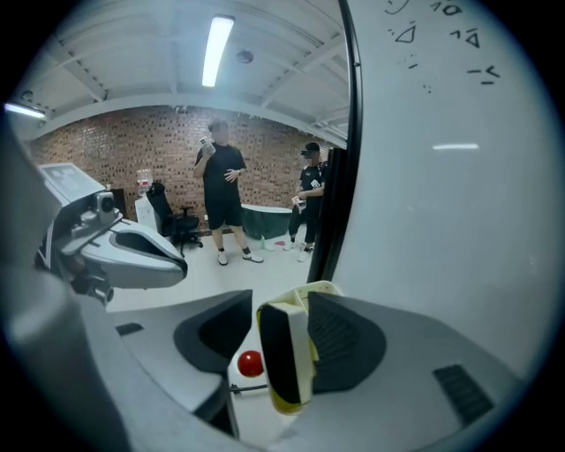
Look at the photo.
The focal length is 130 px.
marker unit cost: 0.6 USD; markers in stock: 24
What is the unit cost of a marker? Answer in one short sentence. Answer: The unit cost of a marker is 0.6 USD.
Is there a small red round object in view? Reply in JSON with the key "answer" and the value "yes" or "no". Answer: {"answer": "yes"}
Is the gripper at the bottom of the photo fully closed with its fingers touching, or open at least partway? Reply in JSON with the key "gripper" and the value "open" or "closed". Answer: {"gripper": "open"}
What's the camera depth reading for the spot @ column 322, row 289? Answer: 0.16 meters
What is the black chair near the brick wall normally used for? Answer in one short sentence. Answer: It is normally used for sitting on.
